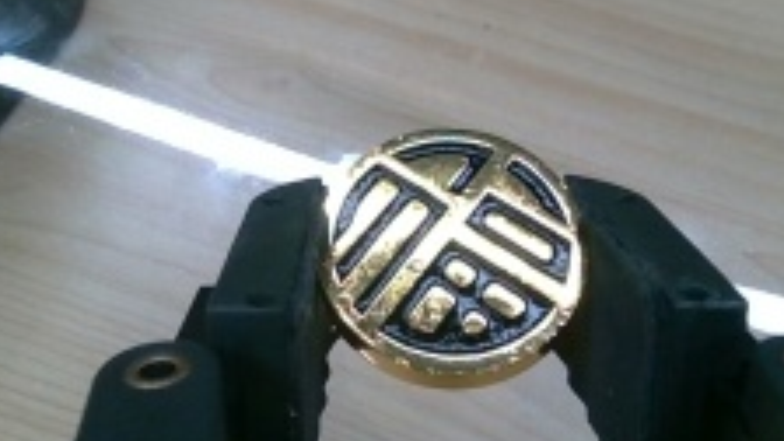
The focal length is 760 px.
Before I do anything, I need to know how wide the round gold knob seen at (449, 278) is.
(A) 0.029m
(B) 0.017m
(A)
